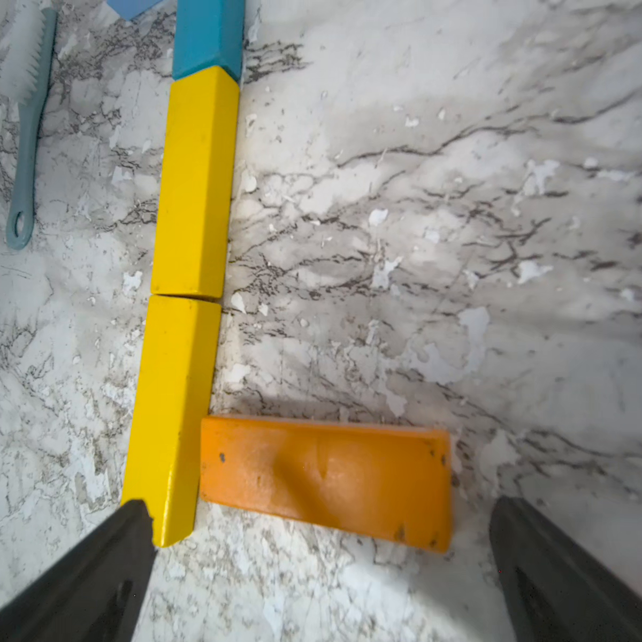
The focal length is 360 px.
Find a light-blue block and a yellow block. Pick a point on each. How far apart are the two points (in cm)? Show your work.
Light-blue block: pixel (210, 36), depth ≈ 15.4 cm
Yellow block: pixel (189, 268), depth ≈ 14.7 cm
Offset across the image ≈ 9.4 cm
Depth offset = 15.4 - 14.7 = 0.7 cm
Straight-line distance = √(offset across the image² + depth offset²) = √(9.4² + 0.7²) = 9.4 cm
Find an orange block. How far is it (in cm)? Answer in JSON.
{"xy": [360, 478], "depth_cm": 10.5}
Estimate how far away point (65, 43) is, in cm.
24.6
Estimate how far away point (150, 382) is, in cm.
15.1
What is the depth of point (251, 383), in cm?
14.5
